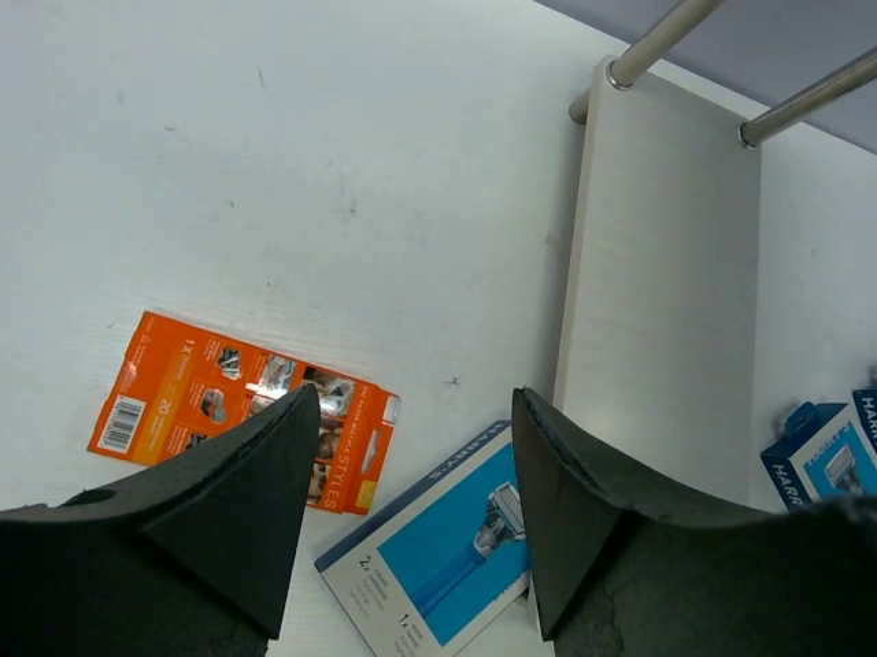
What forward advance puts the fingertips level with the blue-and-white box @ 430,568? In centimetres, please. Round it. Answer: 4
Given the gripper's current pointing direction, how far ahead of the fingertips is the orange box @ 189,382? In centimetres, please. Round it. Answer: 12
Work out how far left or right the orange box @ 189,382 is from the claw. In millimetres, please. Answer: left by 166
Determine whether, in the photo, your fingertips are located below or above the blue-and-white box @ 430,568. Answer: above
